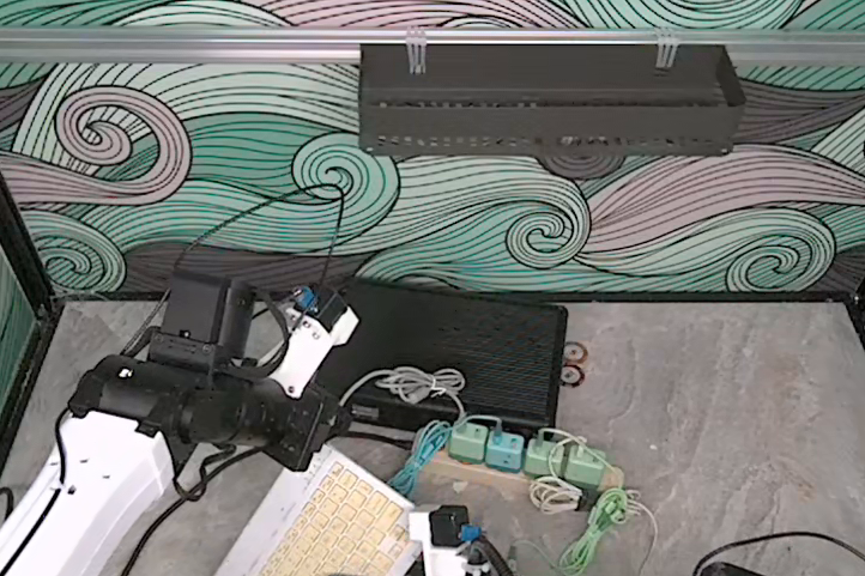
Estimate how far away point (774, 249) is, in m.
1.23
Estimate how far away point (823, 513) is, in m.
1.01
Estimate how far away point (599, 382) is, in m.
1.15
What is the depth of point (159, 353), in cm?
62.5
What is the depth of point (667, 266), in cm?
124.3
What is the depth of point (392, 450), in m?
1.07
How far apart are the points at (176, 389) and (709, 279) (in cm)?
92.1
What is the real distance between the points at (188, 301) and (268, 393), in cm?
10.7
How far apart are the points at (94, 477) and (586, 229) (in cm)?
84.9
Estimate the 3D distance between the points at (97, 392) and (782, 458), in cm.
82.9
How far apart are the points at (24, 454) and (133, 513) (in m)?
0.62
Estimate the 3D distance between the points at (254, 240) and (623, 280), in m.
0.53
